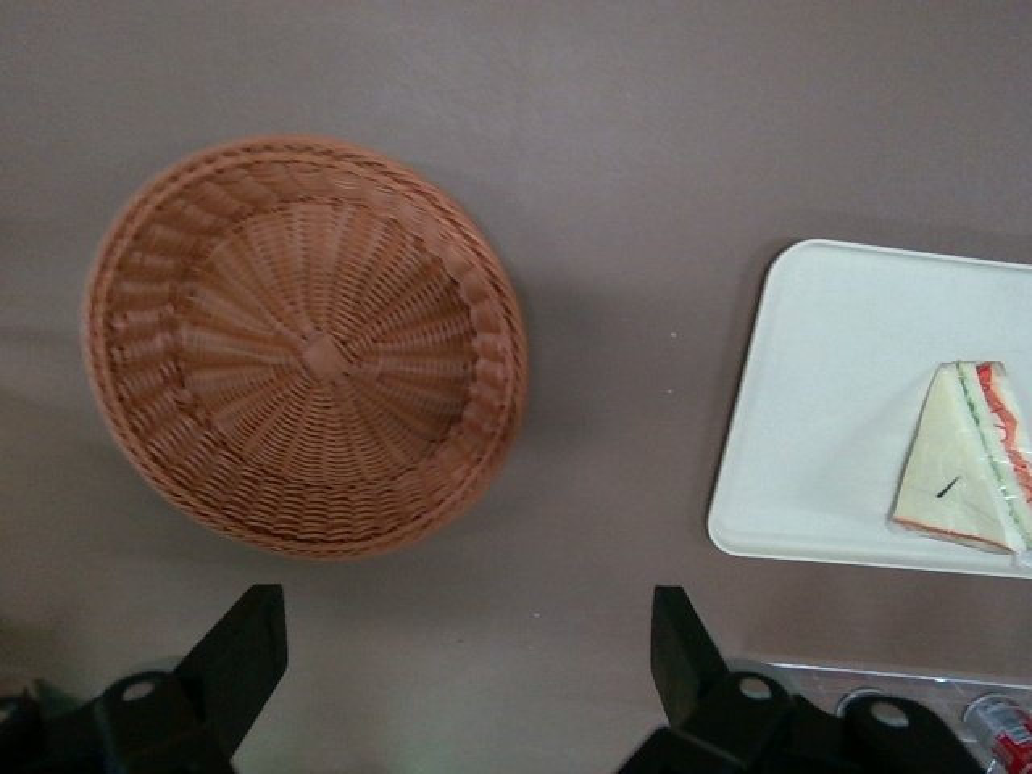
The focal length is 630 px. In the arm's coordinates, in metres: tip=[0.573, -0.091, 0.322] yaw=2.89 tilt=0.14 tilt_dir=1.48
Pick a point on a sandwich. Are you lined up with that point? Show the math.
Sandwich: at (969, 460)
Spot straight below the gripper: (490, 344)
Error right in the picture ≈ 0.346 m
Error up in the picture ≈ -0.086 m
Picture right, in the arm's axes = (cos(yaw), sin(yaw)) = (cos(2.89), sin(2.89)) = (-0.969, 0.249)
Picture up, in the arm's axes = (-sin(yaw), cos(yaw)) = (-0.249, -0.969)
Move = error right × picture right + error up × picture up = 0.346 × (-0.969, 0.249) + (-0.086) × (-0.249, -0.969) = (-0.314, 0.169) m
Target = tip + move = (0.573, -0.091) + (-0.314, 0.169) = (0.259, 0.078) m
Length of the move = √((-0.314)² + 0.169²) = 0.357 m
Lined up (within 0.02 m)? 0.357 ≥ 0.02, so no
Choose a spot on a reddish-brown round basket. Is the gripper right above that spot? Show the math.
Reddish-brown round basket: at (307, 347)
Spot straight below the gripper: (490, 344)
Error right in the picture ≈ -0.135 m
Error up in the picture ≈ -0.004 m
Picture right, in the arm's axes = (cos(yaw), sin(yaw)) = (cos(2.89), sin(2.89)) = (-0.969, 0.249)
Picture up, in the arm's axes = (-sin(yaw), cos(yaw)) = (-0.249, -0.969)
Move = error right × picture right + error up × picture up = -0.135 × (-0.969, 0.249) + (-0.004) × (-0.249, -0.969) = (0.132, -0.030) m
Target = tip + move = (0.573, -0.091) + (0.132, -0.030) = (0.705, -0.121) m
Length of the move = √(0.132² + (-0.030)²) = 0.135 m
Lined up (within 0.02 m)? 0.135 ≥ 0.02, so no
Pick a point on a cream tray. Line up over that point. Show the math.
Cream tray: at (823, 371)
Spot straight below the gripper: (490, 344)
Error right in the picture ≈ 0.258 m
Error up in the picture ≈ -0.033 m
Picture right, in the arm's axes = (cos(yaw), sin(yaw)) = (cos(2.89), sin(2.89)) = (-0.969, 0.249)
Picture up, in the arm's axes = (-sin(yaw), cos(yaw)) = (-0.249, -0.969)
Move = error right × picture right + error up × picture up = 0.258 × (-0.969, 0.249) + (-0.033) × (-0.249, -0.969) = (-0.242, 0.096) m
Target = tip + move = (0.573, -0.091) + (-0.242, 0.096) = (0.331, 0.005) m
Length of the move = √((-0.242)² + 0.096²) = 0.260 m
Already lined up (within 0.02 m)? 0.260 ≥ 0.02, so no
